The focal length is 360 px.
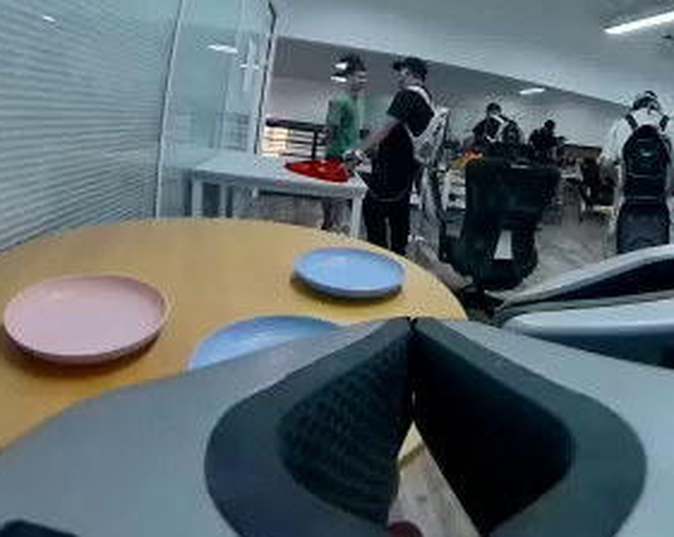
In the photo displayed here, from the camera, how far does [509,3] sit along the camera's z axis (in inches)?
167.90

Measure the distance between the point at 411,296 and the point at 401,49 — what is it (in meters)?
5.212

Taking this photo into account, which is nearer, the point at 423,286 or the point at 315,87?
the point at 423,286

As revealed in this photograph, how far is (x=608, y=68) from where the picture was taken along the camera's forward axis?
184.20 inches

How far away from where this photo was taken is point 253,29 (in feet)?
9.847

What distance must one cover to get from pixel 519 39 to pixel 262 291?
6114mm

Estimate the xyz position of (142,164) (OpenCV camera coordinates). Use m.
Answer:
(-0.819, -0.385, 1.425)

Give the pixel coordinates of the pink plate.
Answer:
(85, 317)

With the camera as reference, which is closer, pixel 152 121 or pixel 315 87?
pixel 152 121

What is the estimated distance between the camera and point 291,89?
5.288 meters

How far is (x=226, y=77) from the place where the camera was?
8.053 ft

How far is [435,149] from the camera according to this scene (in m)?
2.448

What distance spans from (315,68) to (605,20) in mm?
5439

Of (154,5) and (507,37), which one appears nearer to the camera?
(154,5)

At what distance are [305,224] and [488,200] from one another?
8.229ft

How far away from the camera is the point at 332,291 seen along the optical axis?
77.4 cm

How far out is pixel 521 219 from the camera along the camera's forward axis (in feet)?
5.932

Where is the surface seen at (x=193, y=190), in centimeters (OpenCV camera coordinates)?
(-85.5, -42.1, 210.1)
